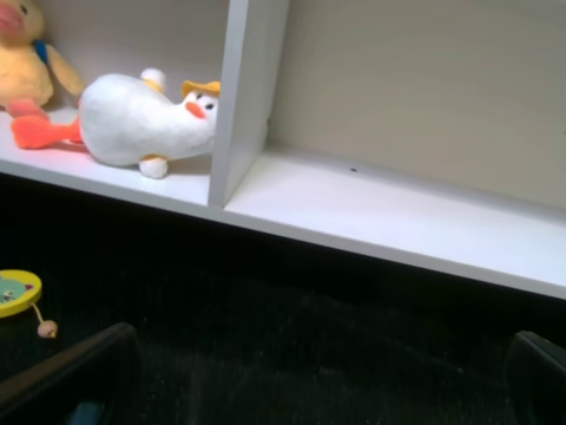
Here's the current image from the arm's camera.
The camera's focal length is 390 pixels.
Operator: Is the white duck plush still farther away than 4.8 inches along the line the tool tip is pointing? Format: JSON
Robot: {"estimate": true}
